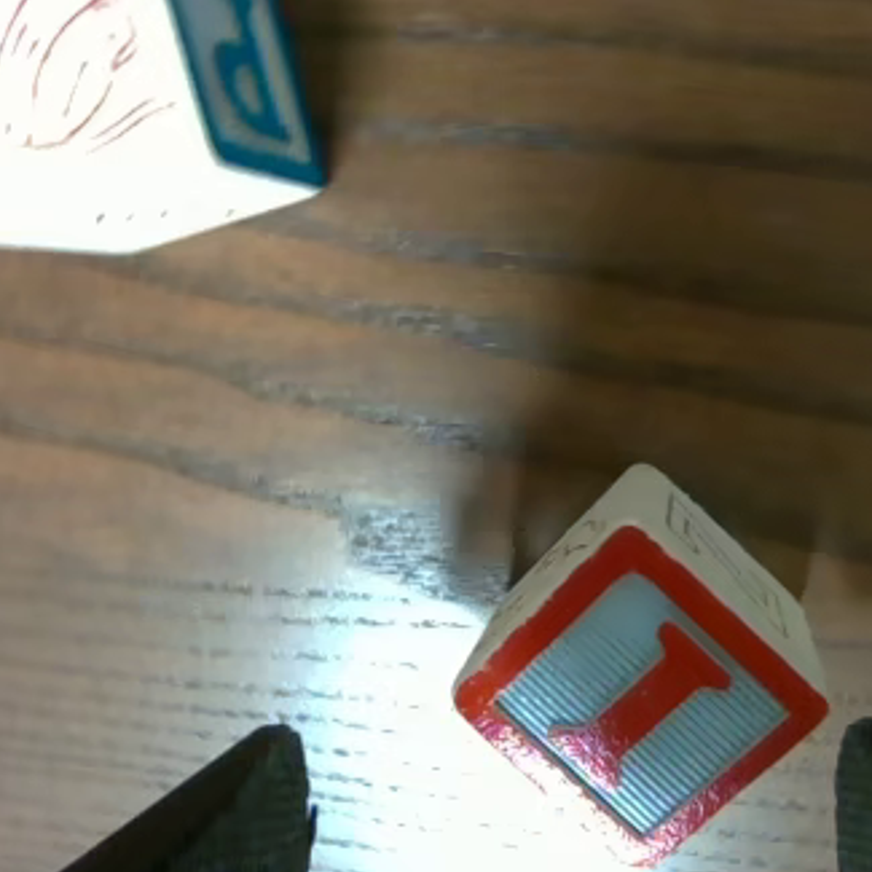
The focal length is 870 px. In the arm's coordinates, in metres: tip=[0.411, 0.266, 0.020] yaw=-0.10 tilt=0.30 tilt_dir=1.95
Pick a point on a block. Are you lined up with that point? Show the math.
Block: at (114, 111)
Going straight down, the gripper lands at: (558, 793)
Offset right in the image ≈ -0.044 m
Offset up in the image ≈ 0.072 m
Image right, in the arm's axes = (cos(yaw), sin(yaw)) = (cos(-0.10), sin(-0.10)) = (0.995, -0.100)
Image up, in the arm's axes = (-sin(yaw), cos(yaw)) = (0.100, 0.995)
Move = offset right · image right + offset up · image up = -0.044 · (0.995, -0.100) + 0.072 · (0.100, 0.995) = (-0.037, 0.076) m
Target = tip + move = (0.411, 0.266) + (-0.037, 0.076) = (0.374, 0.342) m
Length of the move = √((-0.037)² + 0.076²) = 0.085 m
Lined up (within 0.02 m)? 0.085 ≥ 0.02, so no
